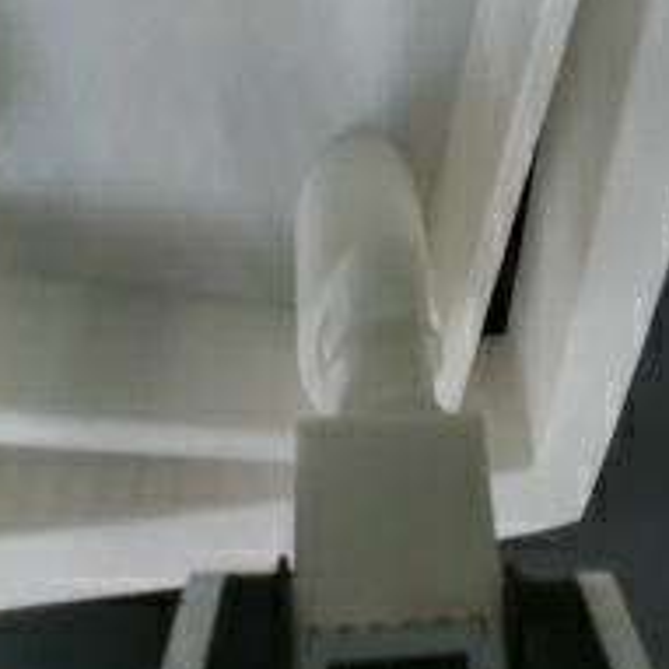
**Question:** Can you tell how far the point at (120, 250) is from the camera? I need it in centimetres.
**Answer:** Roughly 14.6 centimetres.

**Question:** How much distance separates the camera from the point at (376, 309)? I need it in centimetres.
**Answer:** Roughly 9.1 centimetres.

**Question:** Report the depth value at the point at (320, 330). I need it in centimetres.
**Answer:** Roughly 10.0 centimetres.

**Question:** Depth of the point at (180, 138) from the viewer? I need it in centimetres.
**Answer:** Roughly 13.4 centimetres.

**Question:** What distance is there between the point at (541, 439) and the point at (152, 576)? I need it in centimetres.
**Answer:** Roughly 11.0 centimetres.

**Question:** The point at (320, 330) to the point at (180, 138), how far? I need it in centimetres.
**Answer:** Roughly 5.5 centimetres.

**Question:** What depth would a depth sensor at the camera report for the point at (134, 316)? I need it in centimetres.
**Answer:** Roughly 15.0 centimetres.

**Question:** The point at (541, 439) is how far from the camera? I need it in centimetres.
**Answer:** Roughly 15.1 centimetres.

